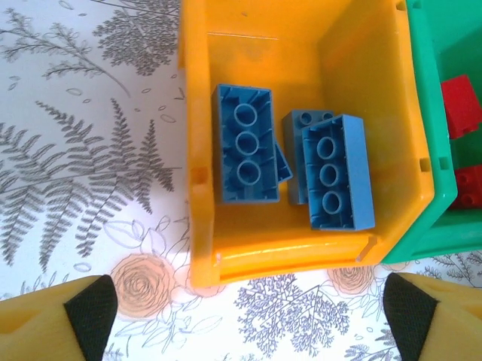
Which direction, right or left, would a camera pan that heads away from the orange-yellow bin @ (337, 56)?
Left.
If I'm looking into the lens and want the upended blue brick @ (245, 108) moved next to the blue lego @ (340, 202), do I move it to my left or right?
Left.
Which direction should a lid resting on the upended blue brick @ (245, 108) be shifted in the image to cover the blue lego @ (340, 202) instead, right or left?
Right.
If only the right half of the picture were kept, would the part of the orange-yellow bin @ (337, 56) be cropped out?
No.
